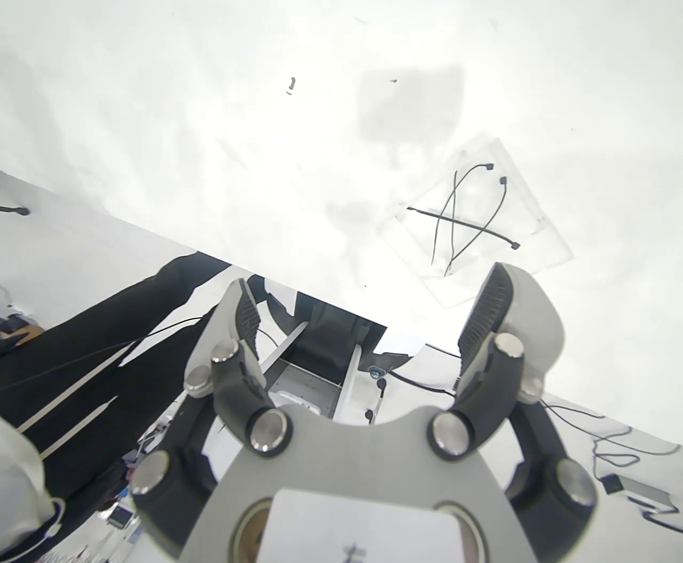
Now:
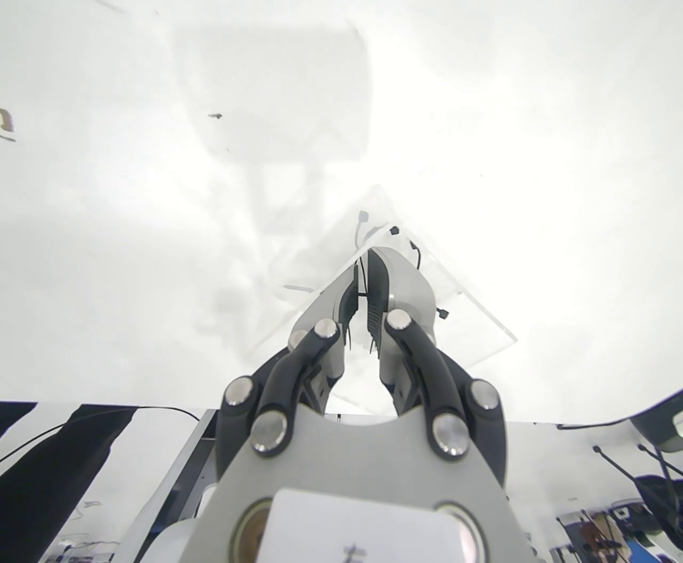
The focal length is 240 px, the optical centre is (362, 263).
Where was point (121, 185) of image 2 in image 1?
[330, 123]
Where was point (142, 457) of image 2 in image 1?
hidden
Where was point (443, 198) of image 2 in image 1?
[537, 144]
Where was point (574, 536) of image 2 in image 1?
out of view
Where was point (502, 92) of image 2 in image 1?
[602, 60]
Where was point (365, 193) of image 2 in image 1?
[476, 137]
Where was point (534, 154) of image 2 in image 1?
[627, 110]
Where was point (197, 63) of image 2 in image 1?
[395, 49]
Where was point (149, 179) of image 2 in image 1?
[346, 120]
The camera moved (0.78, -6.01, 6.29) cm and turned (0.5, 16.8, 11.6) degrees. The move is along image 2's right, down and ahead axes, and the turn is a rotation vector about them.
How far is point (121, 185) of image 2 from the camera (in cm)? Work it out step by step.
Match in image 1: (330, 123)
Lens distortion: small
Corrected for the turn = (330, 123) rotated by (-0.5, -16.8, -11.6) degrees = (222, 129)
Disparity in x = 222 - 121 = 101 px
Pixels from centre = 222 - 362 = -140 px
Depth = (focal length * move right - pixels from centre * move ahead) / disparity = (240 * 0.78 - (-140) * 6.29) / 101 = (187.2 - (-880.6)) / 101 = 1067.8 / 101 = 10.6 cm
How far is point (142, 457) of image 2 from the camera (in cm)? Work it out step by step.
Match in image 1: hidden, so can't triangulate
Depth ≈ 157.7 cm
